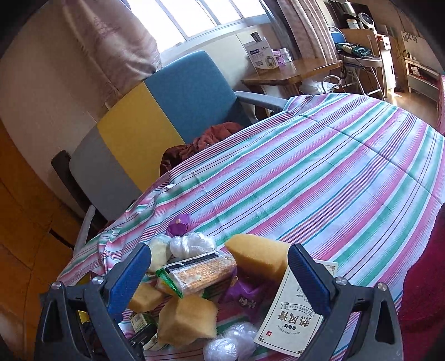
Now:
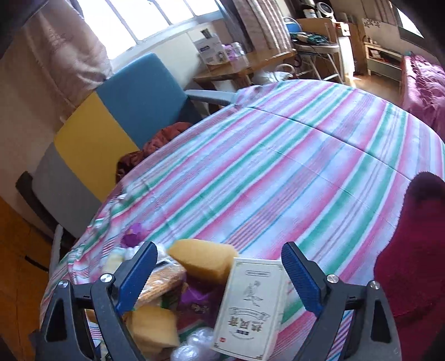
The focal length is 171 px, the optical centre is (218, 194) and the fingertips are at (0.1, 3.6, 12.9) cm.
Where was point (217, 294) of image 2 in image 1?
[265, 290]
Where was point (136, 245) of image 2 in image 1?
[184, 235]
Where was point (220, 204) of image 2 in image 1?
[273, 206]
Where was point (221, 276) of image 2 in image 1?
[276, 271]
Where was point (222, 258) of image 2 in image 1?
[280, 254]
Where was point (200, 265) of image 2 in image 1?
[258, 259]
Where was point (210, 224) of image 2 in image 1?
[262, 223]
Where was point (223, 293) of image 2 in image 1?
[278, 288]
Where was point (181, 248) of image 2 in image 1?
[239, 242]
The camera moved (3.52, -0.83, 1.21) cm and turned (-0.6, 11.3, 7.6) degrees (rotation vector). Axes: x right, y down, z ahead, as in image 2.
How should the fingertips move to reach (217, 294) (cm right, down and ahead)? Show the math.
Same point in image 1: (265, 290)
Lens distortion: too large to triangulate
Depth: about 16.2 cm
Right of the camera: about -0.1 cm
Down from the camera: about 10.9 cm
From the fingertips = (right, down, depth) - fingertips = (-0.1, 10.9, 16.2) - (0.1, 3.6, 12.9) = (-0.2, 7.3, 3.3) cm
Between the fingers? no
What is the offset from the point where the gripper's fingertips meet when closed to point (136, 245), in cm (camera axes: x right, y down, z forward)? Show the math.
Same point in image 1: (184, 235)
Lens distortion: too large to triangulate
Depth: about 26.6 cm
Right of the camera: about -14.3 cm
Down from the camera: about 8.9 cm
From the fingertips = (right, down, depth) - fingertips = (-14.3, 8.9, 26.6) - (0.1, 3.6, 12.9) = (-14.4, 5.3, 13.7) cm
Between the fingers? no
